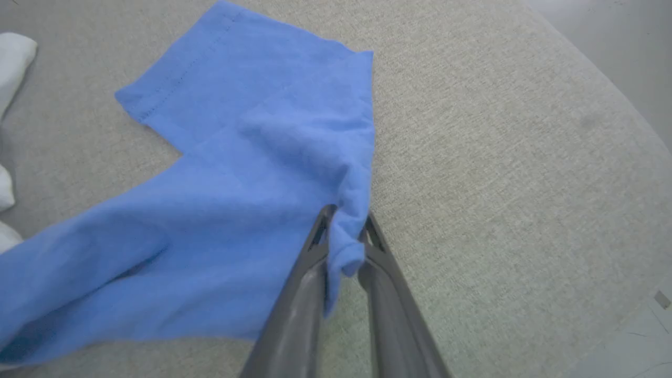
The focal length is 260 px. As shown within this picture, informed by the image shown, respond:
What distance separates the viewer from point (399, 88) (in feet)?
0.528

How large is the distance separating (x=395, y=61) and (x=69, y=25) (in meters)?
0.286

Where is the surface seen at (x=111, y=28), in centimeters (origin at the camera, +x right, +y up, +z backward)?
(-18.5, 13.2, -20.3)

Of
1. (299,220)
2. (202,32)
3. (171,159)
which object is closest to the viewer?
(299,220)

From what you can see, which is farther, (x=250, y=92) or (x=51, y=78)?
(x=51, y=78)

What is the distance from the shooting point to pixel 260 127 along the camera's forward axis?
0.474 feet

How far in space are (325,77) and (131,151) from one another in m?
0.125

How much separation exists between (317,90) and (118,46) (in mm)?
167

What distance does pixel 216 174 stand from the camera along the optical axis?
0.141 m

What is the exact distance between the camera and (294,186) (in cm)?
13.5

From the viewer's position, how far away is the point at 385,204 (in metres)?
0.136

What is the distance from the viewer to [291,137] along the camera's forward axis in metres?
0.137

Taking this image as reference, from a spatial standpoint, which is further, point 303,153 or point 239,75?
point 239,75

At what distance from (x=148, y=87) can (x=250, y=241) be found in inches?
4.87

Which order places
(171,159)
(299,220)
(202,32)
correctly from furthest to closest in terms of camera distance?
(202,32) → (171,159) → (299,220)

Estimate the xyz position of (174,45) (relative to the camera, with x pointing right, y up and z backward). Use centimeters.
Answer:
(-11.0, 9.6, -17.1)

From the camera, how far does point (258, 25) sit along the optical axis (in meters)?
0.174

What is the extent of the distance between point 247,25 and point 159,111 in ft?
0.266

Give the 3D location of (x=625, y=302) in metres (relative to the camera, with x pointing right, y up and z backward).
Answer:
(0.134, -0.053, -0.113)

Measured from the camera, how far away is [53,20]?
22.3 cm

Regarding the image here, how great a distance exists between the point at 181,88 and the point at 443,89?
165 mm

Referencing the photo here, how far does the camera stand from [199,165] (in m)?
0.143
